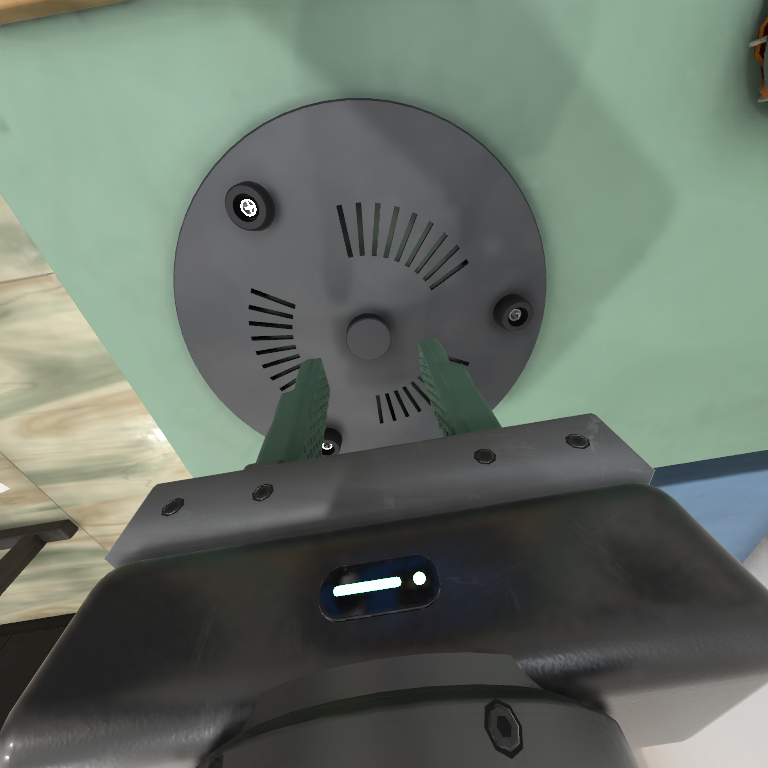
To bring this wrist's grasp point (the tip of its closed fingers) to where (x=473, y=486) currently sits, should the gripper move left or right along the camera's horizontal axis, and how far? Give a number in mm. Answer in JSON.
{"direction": "right", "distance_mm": 24}

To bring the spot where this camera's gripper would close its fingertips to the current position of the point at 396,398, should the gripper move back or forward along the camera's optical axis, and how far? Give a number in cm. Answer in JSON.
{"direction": "forward", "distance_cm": 6.5}

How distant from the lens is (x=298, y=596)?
51 mm

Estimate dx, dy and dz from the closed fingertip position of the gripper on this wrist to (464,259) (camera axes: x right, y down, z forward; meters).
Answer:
(0.052, -0.062, 0.019)

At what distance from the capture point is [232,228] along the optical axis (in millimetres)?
166

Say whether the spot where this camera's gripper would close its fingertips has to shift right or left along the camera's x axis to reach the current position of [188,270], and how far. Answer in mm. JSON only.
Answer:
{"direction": "left", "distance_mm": 102}

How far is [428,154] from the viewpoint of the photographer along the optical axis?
6.11 inches

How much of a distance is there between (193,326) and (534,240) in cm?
20.6

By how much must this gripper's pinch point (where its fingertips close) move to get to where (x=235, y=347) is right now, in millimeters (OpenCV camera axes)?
(-88, -14, 36)

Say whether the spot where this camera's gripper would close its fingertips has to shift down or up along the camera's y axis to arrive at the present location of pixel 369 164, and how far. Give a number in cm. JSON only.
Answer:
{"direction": "up", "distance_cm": 9.9}

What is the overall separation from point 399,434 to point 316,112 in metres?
0.20

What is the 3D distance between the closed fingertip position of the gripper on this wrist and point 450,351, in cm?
7.1

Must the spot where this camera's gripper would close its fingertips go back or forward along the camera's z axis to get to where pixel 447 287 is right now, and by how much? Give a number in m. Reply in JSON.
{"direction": "forward", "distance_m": 0.026}

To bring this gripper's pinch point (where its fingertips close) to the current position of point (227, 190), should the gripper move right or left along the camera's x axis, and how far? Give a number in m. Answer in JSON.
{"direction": "left", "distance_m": 0.072}

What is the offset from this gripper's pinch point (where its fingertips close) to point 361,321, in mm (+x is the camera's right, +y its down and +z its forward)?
(-7, -28, 23)

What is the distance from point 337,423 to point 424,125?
0.601 ft

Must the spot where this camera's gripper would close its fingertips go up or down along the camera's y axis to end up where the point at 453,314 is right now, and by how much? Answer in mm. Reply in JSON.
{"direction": "up", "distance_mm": 34}

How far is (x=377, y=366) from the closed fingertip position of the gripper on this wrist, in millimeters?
51

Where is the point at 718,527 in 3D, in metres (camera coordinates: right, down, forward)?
(0.388, 0.166, 0.367)

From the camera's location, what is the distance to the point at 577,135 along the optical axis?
16.3 centimetres
